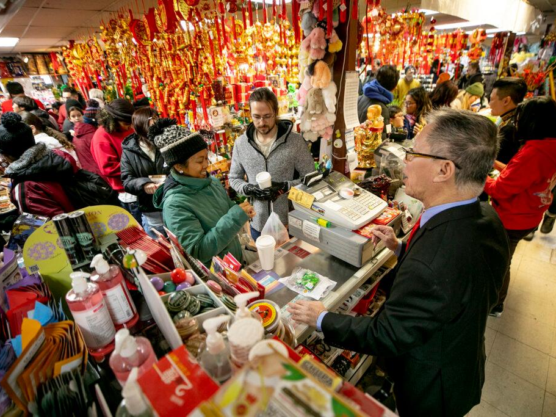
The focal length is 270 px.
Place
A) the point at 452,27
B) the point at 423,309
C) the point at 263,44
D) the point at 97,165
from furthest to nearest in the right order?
1. the point at 452,27
2. the point at 263,44
3. the point at 97,165
4. the point at 423,309

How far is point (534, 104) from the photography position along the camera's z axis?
2.13 metres

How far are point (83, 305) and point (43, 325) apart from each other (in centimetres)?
15

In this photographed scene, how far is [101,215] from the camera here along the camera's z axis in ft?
3.54

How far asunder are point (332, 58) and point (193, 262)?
1.94 meters

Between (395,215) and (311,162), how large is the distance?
0.89 metres

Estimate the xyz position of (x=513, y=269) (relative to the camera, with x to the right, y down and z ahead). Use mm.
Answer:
(2963, 767, 3421)

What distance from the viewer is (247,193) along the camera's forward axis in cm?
228

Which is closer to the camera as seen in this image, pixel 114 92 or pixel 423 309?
pixel 423 309

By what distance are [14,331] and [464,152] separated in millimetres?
1681

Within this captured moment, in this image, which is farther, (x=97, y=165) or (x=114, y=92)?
(x=114, y=92)

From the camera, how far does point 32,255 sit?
3.18ft

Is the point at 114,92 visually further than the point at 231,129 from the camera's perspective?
Yes

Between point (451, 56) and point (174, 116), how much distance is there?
856 centimetres

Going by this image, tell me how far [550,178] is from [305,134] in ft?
6.66

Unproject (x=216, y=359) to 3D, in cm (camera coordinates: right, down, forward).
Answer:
(-15, 37, 65)

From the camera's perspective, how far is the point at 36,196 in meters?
1.87

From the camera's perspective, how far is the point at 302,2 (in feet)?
6.58

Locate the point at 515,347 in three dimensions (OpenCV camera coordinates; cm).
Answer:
(216, 126, 247)

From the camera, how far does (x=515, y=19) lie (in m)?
6.21

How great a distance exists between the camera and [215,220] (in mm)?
1738

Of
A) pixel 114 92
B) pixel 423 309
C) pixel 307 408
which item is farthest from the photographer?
pixel 114 92

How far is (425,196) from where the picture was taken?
1.17 meters
